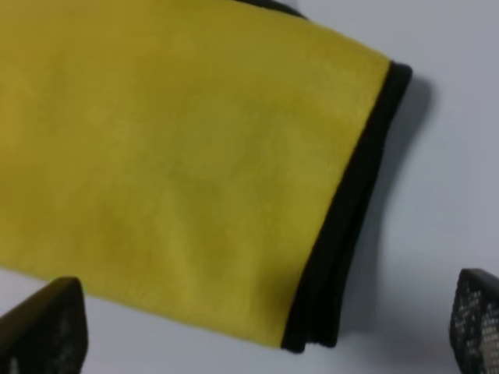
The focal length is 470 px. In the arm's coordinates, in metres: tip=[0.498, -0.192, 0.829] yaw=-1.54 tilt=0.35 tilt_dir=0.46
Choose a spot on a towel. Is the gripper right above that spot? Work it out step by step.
Towel: at (180, 156)
Spot straight below the gripper: (284, 253)
Error right in the picture ~ -0.044 m
Error up in the picture ~ 0.038 m
Picture right, in the arm's axes = (cos(yaw), sin(yaw)) = (cos(-1.54), sin(-1.54)) = (0.031, -1.000)
Picture up, in the arm's axes = (-sin(yaw), cos(yaw)) = (1.000, 0.031)
Move = error right * picture right + error up * picture up = -0.044 * (0.031, -1.000) + 0.038 * (1.000, 0.031) = (0.037, 0.045) m
Target = tip + move = (0.498, -0.192) + (0.037, 0.045) = (0.535, -0.147) m
Length of the move = sqrt(0.037**2 + 0.045**2) = 0.058 m
Lined up (within 0.02 m)? 0.058 >= 0.02, so no
